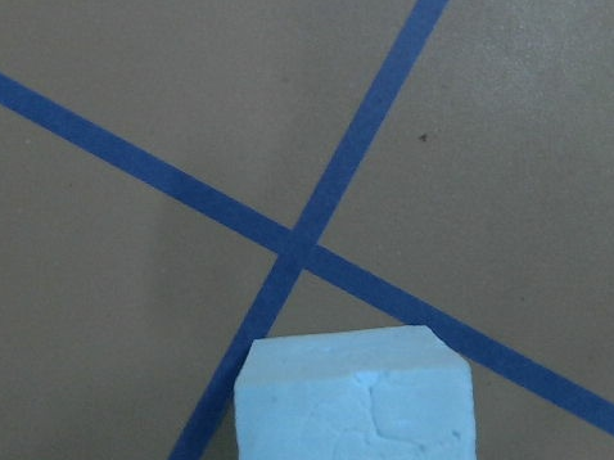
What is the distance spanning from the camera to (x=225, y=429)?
21.3cm

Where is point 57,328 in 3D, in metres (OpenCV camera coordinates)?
(-0.089, 0.035, 0.214)

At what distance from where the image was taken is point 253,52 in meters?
0.211

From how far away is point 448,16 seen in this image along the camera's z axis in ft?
0.686

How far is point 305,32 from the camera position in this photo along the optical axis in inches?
8.29

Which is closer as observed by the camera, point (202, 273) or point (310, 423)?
point (310, 423)

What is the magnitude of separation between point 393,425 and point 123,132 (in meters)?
0.136

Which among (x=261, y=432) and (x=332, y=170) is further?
(x=332, y=170)

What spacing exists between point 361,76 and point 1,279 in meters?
0.148

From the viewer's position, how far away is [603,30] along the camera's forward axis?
0.207m

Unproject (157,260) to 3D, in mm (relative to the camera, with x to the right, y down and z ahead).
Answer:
(-53, 11, 213)

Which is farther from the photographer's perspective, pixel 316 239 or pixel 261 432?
pixel 316 239

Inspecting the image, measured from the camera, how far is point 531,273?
209mm

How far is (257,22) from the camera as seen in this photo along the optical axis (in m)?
0.211

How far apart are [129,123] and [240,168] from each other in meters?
0.043

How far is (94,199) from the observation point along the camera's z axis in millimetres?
213

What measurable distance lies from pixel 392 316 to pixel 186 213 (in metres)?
0.082

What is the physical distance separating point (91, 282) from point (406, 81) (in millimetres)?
133

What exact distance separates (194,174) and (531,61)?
0.418ft

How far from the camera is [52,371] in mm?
214

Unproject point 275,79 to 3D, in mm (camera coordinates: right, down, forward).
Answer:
(-11, -54, 211)
